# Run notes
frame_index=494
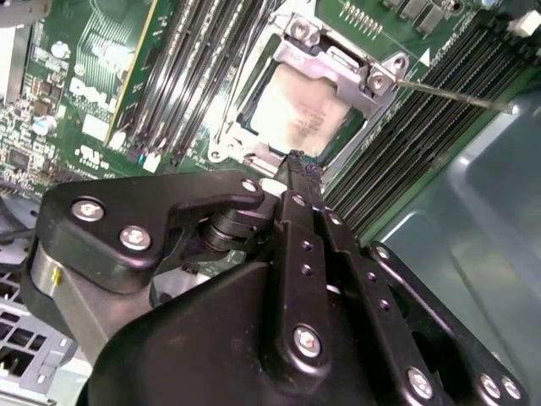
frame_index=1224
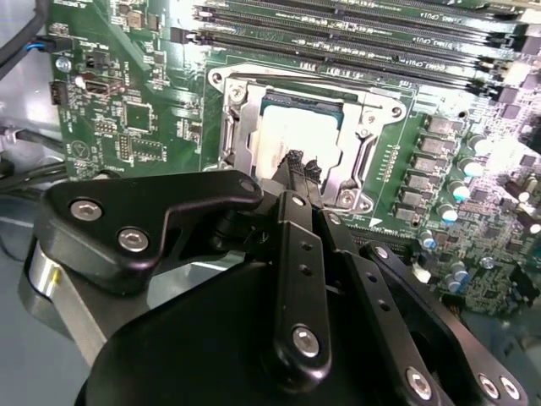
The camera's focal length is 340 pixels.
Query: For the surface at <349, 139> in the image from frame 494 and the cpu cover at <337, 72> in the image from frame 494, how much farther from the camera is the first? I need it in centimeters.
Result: The gap is 3.1 centimetres.
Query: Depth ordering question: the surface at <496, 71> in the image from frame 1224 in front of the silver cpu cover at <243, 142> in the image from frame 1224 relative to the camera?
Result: yep
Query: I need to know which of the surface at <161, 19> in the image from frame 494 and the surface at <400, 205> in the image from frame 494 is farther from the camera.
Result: The surface at <400, 205> in the image from frame 494 lies farther out.
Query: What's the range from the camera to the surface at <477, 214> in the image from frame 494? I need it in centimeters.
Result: About 16.6 centimetres.
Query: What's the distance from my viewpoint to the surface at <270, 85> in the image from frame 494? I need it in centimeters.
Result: The camera is 16.7 centimetres from the surface at <270, 85> in the image from frame 494.
